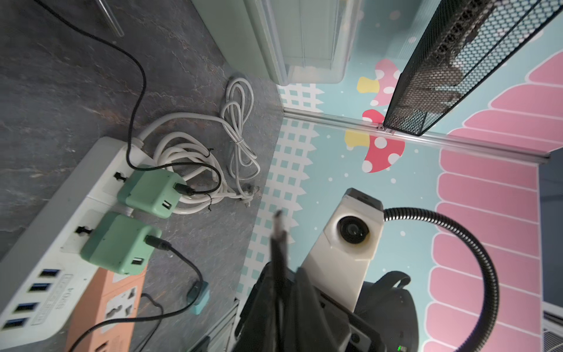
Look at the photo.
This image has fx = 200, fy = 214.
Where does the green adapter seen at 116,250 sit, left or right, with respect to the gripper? left
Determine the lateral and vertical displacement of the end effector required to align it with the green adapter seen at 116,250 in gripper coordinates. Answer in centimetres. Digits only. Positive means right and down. -14.0, 4.1
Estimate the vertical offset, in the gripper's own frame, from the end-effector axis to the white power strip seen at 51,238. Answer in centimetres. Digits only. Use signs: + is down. 2.3
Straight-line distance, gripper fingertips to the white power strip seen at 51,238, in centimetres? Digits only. 18.6
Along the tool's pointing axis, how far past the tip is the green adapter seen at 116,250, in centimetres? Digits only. 5.6
